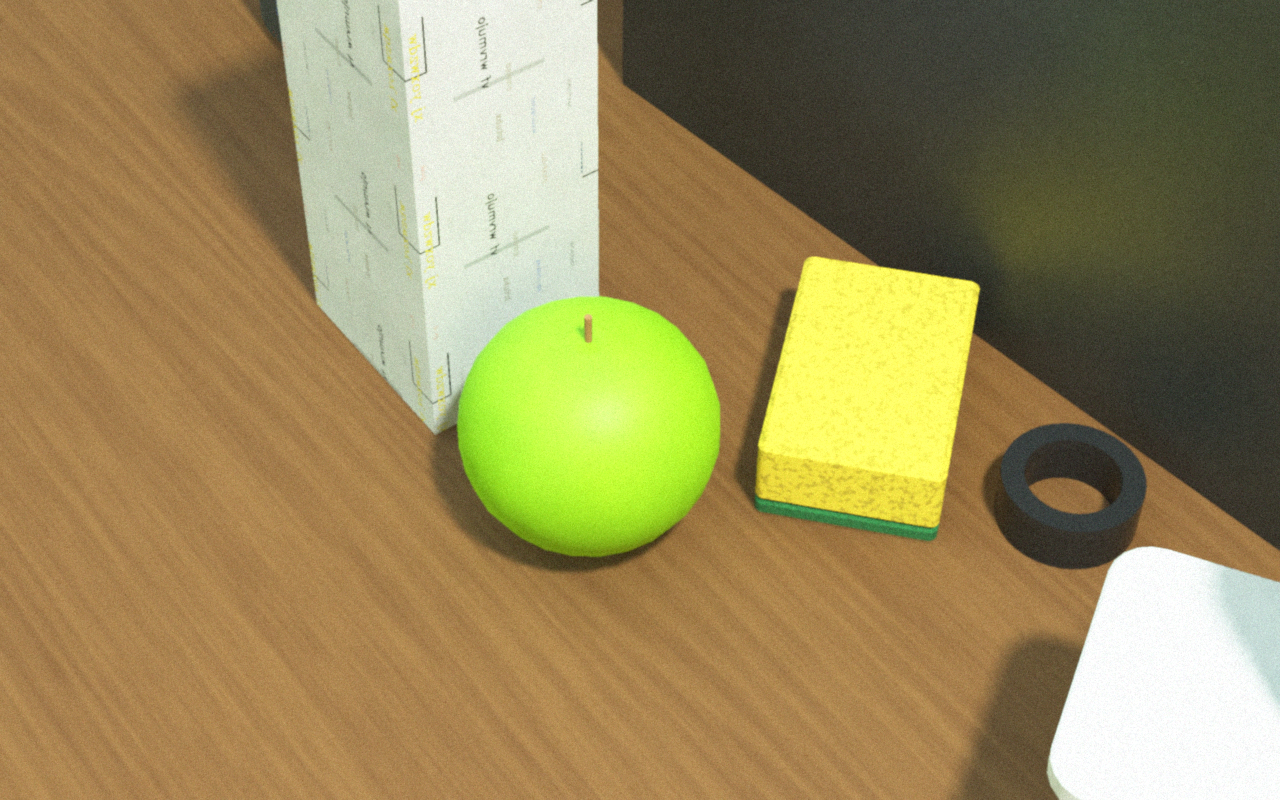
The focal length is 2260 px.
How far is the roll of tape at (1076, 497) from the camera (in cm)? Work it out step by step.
Actual size ≈ 4.6 cm
Edges: (998, 480), (1140, 512)
Size in the image = √((1140 − 998)² + (512 − 480)²) = 146 px
Depth = focal length × actual size ÷ size in the image = 2260 × 4.6 ÷ 146 = 71.2 cm
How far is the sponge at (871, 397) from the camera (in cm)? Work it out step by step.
Actual size ≈ 6.0 cm
Edges: (775, 381), (957, 412)
Size in the image = √((957 − 775)² + (412 − 381)²) = 185 px
Depth = focal length × actual size ÷ size in the image = 2260 × 6.0 ÷ 185 = 73.3 cm
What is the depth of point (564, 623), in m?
0.72
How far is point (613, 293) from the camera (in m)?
0.82
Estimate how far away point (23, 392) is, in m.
0.78
